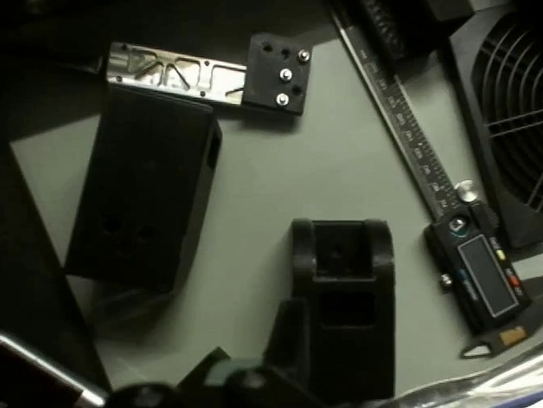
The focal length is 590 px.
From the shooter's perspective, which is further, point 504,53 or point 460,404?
point 504,53

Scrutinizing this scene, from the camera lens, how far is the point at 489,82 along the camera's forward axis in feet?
0.979

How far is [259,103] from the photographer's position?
293mm

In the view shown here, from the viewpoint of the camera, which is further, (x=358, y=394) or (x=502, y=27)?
(x=502, y=27)

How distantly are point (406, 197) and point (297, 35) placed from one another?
100 mm

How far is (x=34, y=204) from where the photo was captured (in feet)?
0.941

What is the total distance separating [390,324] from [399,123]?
10.8 cm

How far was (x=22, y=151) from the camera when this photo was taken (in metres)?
0.302

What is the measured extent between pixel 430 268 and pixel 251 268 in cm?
9.1

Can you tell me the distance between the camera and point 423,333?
290 mm

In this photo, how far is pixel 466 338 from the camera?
0.289 meters

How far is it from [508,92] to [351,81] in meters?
0.082

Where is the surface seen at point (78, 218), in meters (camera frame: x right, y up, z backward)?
(-0.078, -0.006, -0.256)

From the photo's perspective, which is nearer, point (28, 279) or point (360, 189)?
point (28, 279)

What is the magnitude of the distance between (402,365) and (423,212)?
79 millimetres

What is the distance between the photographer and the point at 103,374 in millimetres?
279

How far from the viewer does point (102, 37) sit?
30.6 centimetres

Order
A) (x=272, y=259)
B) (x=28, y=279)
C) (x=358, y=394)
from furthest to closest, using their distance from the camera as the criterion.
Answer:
(x=272, y=259) > (x=28, y=279) > (x=358, y=394)

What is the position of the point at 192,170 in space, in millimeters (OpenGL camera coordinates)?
(-32, 14, -258)

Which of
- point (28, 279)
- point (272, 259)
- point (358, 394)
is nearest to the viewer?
point (358, 394)

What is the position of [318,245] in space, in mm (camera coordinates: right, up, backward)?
(21, -19, -264)

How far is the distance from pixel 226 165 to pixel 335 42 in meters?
0.086

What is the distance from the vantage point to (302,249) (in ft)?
0.844
